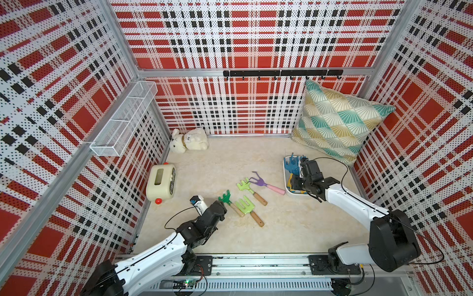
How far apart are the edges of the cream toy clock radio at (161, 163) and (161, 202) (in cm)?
20.7
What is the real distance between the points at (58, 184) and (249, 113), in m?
0.920
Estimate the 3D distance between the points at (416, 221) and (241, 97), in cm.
99.1
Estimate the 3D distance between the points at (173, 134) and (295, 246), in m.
0.927
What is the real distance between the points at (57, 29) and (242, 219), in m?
0.949
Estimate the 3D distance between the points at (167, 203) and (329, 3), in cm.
114.7
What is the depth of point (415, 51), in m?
0.718
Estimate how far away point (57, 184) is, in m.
0.519
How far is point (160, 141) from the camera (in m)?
1.196
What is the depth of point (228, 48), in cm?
84.4
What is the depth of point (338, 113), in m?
0.904
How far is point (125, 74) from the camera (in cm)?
84.9
